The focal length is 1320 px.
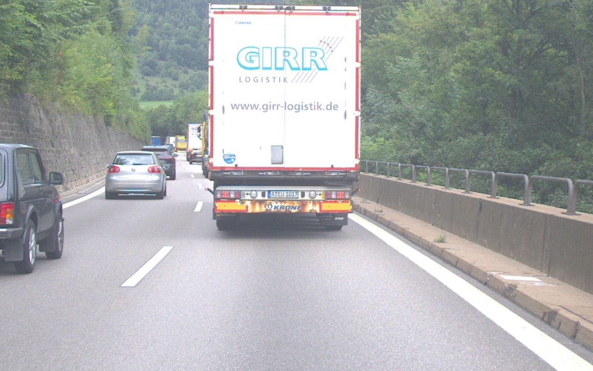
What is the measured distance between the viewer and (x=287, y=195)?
2182cm

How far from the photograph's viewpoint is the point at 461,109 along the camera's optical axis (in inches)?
2024

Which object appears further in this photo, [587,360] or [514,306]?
[514,306]

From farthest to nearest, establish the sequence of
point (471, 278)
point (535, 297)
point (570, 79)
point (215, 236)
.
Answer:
point (570, 79) > point (215, 236) > point (471, 278) > point (535, 297)

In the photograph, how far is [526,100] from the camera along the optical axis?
135 feet

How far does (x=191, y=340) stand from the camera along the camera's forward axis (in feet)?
35.3

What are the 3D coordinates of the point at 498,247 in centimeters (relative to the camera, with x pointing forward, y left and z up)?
(1890, -291, -88)

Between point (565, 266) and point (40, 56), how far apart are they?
2538cm

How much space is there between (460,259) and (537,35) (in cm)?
2132

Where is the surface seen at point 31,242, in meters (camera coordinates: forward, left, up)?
(15.33, 3.06, -0.66)

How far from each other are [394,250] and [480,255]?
280 cm

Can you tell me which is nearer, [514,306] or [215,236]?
[514,306]

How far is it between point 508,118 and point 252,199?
979 inches

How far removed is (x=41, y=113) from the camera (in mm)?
38116

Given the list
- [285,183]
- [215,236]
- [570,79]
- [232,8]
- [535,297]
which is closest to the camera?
[535,297]

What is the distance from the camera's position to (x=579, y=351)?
406 inches

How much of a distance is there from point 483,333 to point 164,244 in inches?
424

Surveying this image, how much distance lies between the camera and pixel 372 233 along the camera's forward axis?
24562 mm

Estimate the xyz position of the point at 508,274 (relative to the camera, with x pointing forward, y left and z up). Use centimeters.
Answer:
(1513, -244, -102)

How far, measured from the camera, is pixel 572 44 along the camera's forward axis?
41632mm

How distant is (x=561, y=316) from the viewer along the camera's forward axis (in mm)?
11592

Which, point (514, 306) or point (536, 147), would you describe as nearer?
point (514, 306)

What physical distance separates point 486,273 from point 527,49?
24436mm
